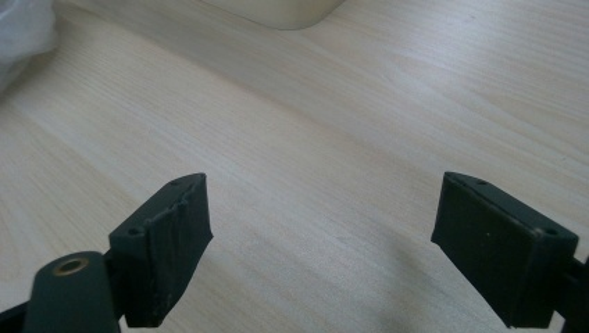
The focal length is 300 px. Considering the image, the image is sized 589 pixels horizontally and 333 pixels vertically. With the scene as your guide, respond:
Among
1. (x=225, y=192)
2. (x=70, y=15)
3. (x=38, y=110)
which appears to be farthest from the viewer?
(x=70, y=15)

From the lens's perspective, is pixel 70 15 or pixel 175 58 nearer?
pixel 175 58

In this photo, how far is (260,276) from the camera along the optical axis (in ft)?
0.375

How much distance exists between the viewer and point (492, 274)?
2.86 inches

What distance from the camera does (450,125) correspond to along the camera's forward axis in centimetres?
15.1

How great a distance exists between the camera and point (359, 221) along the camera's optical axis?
0.412 feet

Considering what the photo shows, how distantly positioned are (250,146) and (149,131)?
0.053 m

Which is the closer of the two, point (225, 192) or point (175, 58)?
point (225, 192)

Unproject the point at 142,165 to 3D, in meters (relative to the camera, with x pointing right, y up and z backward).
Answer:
(-0.071, 0.000, -0.141)

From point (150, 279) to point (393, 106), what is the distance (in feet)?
0.452

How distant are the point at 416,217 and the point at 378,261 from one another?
26 millimetres

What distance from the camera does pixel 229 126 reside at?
0.152 m

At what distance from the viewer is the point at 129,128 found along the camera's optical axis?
0.500 feet

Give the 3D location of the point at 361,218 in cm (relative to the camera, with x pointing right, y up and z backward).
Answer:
(2.8, -2.2, -12.6)

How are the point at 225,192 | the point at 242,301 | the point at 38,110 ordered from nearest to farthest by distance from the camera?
the point at 242,301
the point at 225,192
the point at 38,110

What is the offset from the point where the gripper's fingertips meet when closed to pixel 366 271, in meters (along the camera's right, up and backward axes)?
(0.019, -0.034, -0.003)

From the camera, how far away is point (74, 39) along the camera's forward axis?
0.190 metres

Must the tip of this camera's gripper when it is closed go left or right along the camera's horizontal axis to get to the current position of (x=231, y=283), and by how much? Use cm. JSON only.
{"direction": "left", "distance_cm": 3.2}

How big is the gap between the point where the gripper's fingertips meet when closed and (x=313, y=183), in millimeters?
23

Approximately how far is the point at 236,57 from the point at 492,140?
5.69 inches

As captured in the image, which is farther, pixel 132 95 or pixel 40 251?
pixel 132 95

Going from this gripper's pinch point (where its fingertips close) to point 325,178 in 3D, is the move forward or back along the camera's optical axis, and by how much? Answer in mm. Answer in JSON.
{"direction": "forward", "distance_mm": 24}

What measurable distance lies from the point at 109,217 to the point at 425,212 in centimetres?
13.4

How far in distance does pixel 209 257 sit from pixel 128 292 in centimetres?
5.6

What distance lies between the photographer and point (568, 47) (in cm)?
18.0

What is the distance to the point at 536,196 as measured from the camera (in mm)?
131

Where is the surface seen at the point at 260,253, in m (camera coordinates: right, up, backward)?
(-0.013, -0.034, -0.119)
